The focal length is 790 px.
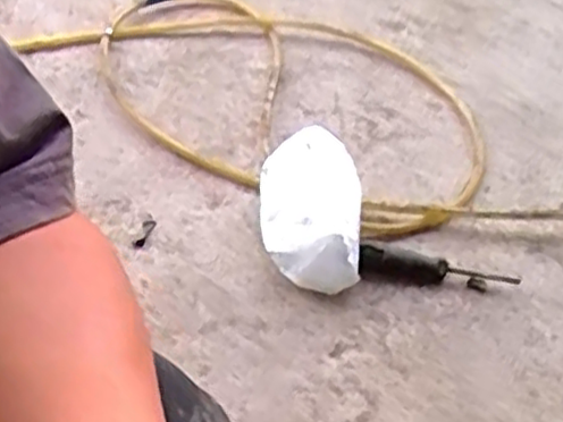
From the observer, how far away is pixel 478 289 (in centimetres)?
84.7

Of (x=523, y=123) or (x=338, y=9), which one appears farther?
(x=338, y=9)

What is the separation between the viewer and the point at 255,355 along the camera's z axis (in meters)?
0.809

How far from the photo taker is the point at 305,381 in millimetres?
788

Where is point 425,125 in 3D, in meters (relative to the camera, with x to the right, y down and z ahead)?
(0.187, -0.112, 1.027)

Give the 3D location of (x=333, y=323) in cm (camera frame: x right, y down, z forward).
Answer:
(5.4, 11.9, 83.1)

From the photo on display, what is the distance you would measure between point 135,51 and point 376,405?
27.60 inches

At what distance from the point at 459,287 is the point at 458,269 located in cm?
2.2

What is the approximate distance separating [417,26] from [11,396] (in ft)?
3.284

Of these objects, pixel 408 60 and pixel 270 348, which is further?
pixel 408 60

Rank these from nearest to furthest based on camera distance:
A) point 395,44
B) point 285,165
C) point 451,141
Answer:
point 285,165 → point 451,141 → point 395,44

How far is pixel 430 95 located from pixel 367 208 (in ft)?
0.742

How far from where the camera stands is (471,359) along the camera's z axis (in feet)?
2.644

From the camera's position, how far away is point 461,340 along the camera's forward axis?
82.4 cm

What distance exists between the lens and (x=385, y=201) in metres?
0.946

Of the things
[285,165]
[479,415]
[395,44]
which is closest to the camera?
[479,415]

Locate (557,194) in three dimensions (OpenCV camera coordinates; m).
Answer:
(0.337, -0.020, 0.955)

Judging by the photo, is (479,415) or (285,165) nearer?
(479,415)

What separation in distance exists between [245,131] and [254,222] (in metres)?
0.152

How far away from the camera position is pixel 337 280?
2.713 ft

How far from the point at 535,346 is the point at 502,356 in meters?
0.037

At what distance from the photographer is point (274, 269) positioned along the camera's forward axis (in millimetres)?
865

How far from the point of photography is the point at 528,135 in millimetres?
1043
